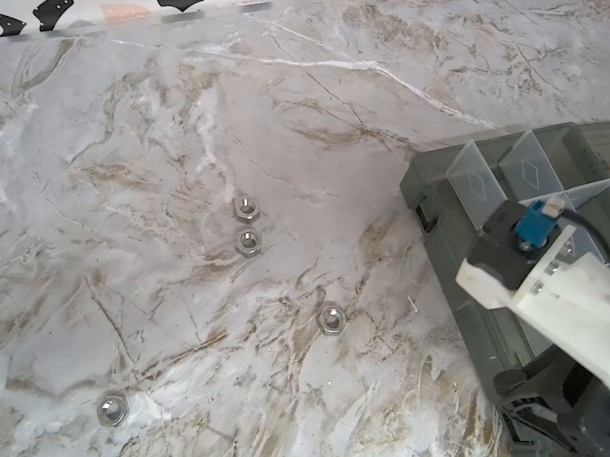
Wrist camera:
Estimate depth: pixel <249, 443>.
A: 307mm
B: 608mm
A
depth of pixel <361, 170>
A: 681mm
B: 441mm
B
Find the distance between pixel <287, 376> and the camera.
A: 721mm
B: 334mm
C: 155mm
B
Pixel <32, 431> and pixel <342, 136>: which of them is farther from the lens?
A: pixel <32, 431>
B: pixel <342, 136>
B
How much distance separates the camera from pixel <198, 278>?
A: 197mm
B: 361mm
B
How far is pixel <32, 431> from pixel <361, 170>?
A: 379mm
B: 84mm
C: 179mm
A
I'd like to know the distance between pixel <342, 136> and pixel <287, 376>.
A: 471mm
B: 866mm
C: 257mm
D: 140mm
C
